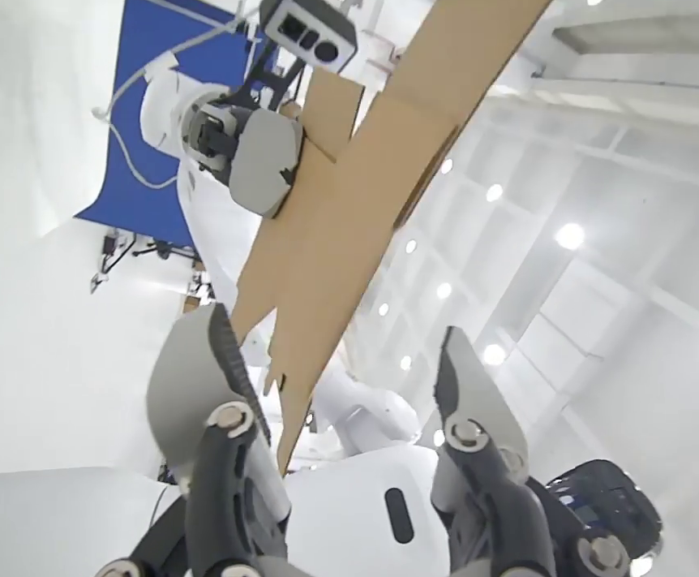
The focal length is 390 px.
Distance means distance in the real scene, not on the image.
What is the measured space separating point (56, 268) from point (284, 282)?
2540 millimetres

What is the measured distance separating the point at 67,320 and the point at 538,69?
22.875ft

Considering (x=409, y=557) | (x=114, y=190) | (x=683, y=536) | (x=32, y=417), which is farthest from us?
(x=683, y=536)

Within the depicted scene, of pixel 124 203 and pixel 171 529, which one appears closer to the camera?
pixel 171 529

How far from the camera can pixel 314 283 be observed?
189 millimetres

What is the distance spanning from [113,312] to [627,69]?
21.536 feet

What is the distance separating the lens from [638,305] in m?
4.303

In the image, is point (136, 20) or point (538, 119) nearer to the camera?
point (136, 20)

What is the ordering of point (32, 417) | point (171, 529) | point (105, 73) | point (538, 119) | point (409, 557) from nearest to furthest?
point (171, 529)
point (409, 557)
point (105, 73)
point (32, 417)
point (538, 119)

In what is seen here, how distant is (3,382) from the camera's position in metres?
1.816

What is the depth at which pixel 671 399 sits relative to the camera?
3698 millimetres

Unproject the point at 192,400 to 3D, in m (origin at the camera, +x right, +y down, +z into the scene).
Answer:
(-0.038, 0.027, 0.092)

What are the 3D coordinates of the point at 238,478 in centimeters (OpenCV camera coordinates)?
(-2.3, 3.9, 7.7)

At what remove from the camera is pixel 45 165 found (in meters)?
0.456

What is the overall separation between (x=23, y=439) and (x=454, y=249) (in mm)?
6473

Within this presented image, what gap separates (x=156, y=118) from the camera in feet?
1.303

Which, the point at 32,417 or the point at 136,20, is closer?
the point at 136,20

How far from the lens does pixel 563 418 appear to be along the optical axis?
15.383 feet

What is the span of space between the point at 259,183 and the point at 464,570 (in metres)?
0.231

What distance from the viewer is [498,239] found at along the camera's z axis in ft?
20.682

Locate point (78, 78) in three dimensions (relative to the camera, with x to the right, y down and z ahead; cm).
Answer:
(-31.5, -24.3, 48.7)

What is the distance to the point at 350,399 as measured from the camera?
25.74 inches

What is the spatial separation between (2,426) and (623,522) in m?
2.534
